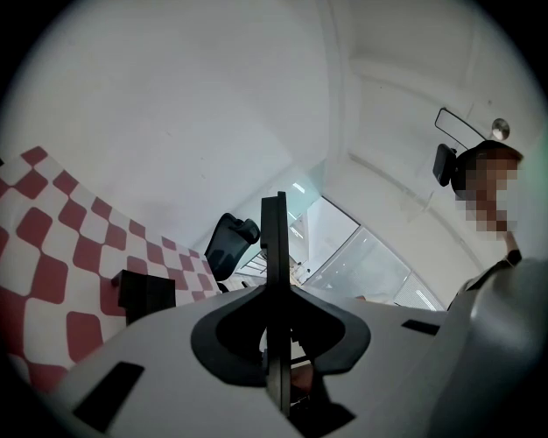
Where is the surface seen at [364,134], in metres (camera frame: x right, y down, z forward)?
(1.614, -1.532, 1.860)

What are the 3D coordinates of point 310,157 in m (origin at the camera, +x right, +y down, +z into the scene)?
(0.458, -0.788, 1.564)

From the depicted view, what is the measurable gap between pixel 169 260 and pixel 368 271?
2311 mm

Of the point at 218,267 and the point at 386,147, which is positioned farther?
the point at 386,147

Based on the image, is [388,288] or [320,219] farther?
[320,219]

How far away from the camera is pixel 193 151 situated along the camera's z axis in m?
0.776

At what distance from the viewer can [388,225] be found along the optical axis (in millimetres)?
1797

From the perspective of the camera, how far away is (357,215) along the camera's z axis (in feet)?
6.632

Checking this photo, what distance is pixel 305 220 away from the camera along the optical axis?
3.332 m

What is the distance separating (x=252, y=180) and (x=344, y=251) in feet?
5.571

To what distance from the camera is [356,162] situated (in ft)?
7.983

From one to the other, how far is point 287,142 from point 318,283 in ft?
6.180

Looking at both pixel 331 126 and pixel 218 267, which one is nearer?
pixel 218 267

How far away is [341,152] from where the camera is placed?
2217 mm

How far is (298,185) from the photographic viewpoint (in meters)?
1.770

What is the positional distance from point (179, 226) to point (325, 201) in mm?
2297

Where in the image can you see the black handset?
(275,286)

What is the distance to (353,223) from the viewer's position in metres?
2.154
